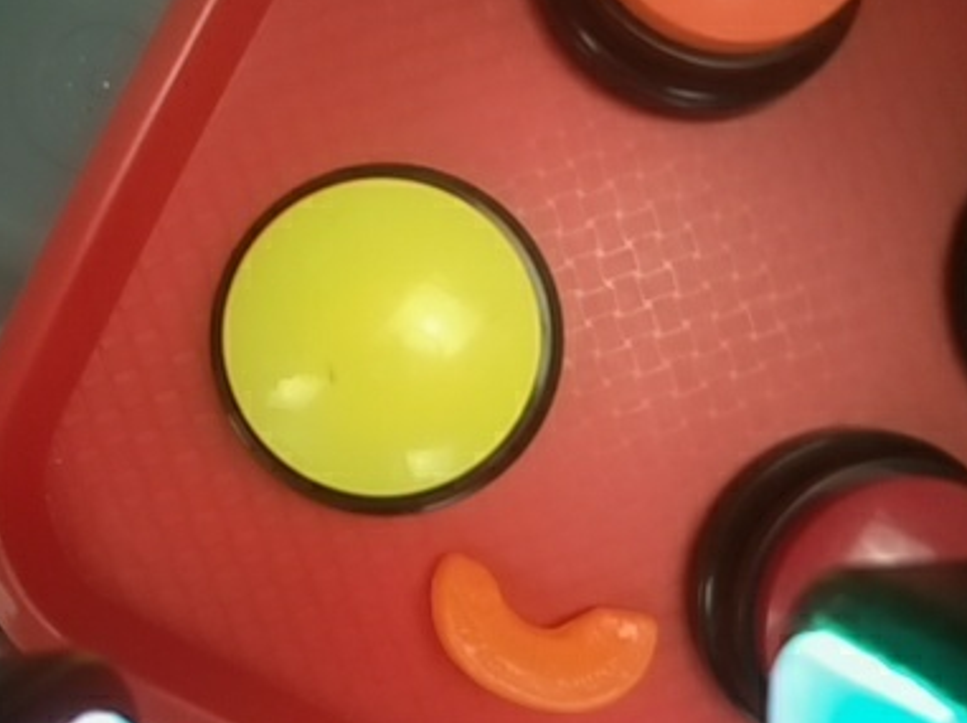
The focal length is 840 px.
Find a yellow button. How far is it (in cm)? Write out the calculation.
Location: (384, 333)
Edges: (214, 339), (559, 339)
Size in the image = 559 - 214 = 345 px
Real size ~ 7.6 cm
Depth = focal length * real size / size in the image = 840 * 7.6 / 345 = 18.5 cm
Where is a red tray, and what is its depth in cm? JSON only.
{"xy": [110, 414], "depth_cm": 21.1}
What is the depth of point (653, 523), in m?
0.22
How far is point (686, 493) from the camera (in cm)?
21.9
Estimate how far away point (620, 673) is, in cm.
20.8
